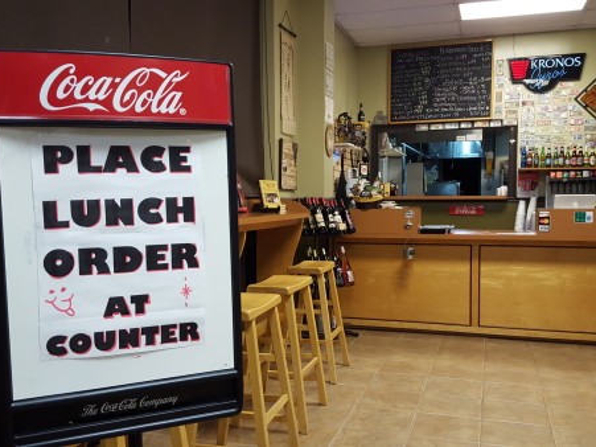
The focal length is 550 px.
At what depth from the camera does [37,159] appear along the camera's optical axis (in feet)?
3.32

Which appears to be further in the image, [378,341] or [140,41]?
[378,341]

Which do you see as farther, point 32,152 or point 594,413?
point 594,413

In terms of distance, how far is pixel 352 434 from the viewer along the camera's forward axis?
2.63 m

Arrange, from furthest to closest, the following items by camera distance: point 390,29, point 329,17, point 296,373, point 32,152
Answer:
1. point 390,29
2. point 329,17
3. point 296,373
4. point 32,152

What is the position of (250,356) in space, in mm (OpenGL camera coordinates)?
(-186, -520, -2136)

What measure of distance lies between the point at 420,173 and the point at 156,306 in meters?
5.92

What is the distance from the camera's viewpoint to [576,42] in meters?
5.96

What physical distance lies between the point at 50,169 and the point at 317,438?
2004mm

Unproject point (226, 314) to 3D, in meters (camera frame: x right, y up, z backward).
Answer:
(-0.15, -0.19, -1.17)

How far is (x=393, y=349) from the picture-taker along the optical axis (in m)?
4.05

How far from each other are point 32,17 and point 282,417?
79.5 inches

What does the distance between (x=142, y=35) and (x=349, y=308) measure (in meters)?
2.74

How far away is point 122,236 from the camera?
108cm

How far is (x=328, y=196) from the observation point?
4790 mm

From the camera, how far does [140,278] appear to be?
1.09 m

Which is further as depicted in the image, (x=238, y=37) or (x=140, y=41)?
(x=238, y=37)

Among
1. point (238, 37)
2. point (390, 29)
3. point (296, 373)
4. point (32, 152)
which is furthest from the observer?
point (390, 29)

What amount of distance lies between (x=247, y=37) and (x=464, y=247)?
7.65 ft

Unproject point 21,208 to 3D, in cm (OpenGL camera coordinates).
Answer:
(-51, 3, -100)

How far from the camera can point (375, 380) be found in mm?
3398

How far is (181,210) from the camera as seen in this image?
113 centimetres

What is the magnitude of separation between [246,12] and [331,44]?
1101 mm
